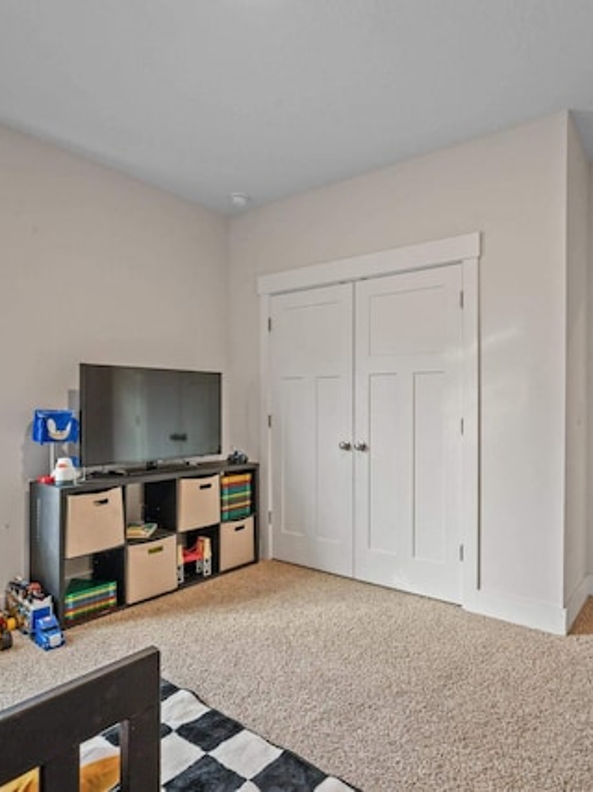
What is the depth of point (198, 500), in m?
3.441
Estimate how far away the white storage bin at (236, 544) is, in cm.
372.3
